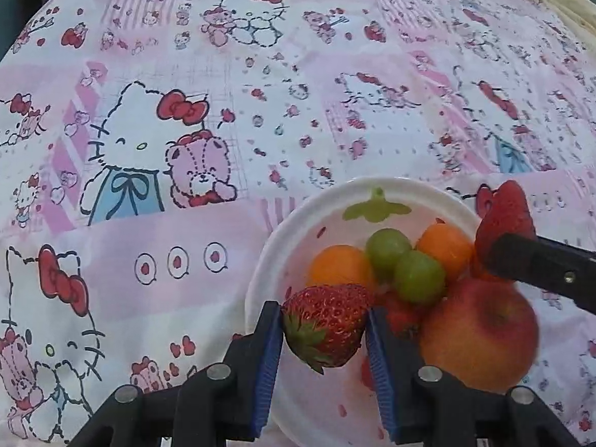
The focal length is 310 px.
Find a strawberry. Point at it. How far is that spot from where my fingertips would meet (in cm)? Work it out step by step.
Where the fingertips would meet: at (322, 316), depth ≈ 13.1 cm
Strawberry: at (325, 317), depth ≈ 10.5 cm
Ahead = object depth − fingertip depth = 10.5 − 13.1 = -2.6 cm
Right of the fingertips ≈ 0.1 cm
Down from the fingertips ≈ -0.6 cm
Straight-line distance = √(ahead² + right² + down²) = √((-2.6)² + 0.1² + (-0.6)²) = 2.7 cm
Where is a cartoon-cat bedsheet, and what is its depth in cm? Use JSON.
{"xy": [194, 85], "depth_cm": 22.2}
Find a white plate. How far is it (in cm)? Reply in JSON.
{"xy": [327, 414], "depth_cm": 16.7}
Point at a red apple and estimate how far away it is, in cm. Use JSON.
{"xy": [480, 334], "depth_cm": 14.1}
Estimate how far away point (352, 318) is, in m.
0.107
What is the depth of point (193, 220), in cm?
17.8
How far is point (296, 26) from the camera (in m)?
0.277
